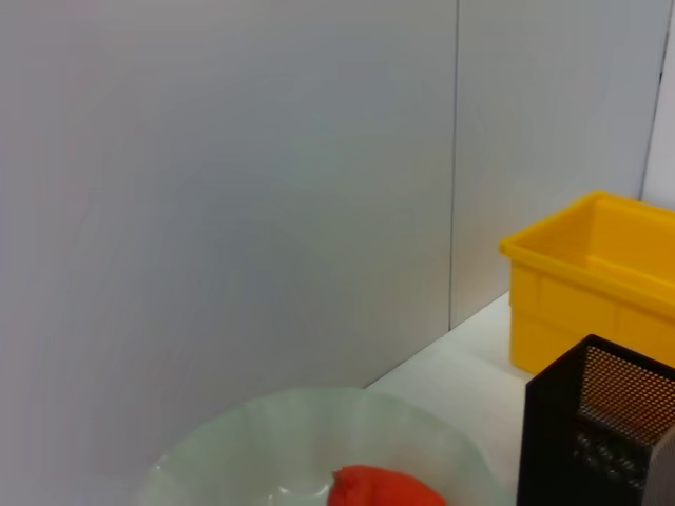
**What's the distance to the plate seen at x=316, y=432 from the camera position?
(a) 436 millimetres
(b) 139 millimetres
(c) 246 millimetres
(d) 79 millimetres**
(a) 436 millimetres

**What's the distance to the point at x=641, y=235 from the camera position?
(a) 869 millimetres
(b) 536 millimetres**
(b) 536 millimetres

**Is the point at x=672, y=99 at less than 1000 millimetres from the camera?
(a) Yes
(b) No**
(a) Yes

**More than 210 millimetres between the camera and the point at x=157, y=293?
(a) Yes
(b) No**
(a) Yes

**Report the depth value at the point at x=319, y=295.
(a) 224 millimetres
(b) 460 millimetres**
(b) 460 millimetres

**What's the distance from my viewpoint to the point at x=430, y=368?
(a) 296 millimetres
(b) 553 millimetres**
(b) 553 millimetres

**Work out how far the plate seen at x=316, y=432 is from the point at x=672, y=99.
(a) 978 millimetres
(b) 613 millimetres**
(b) 613 millimetres

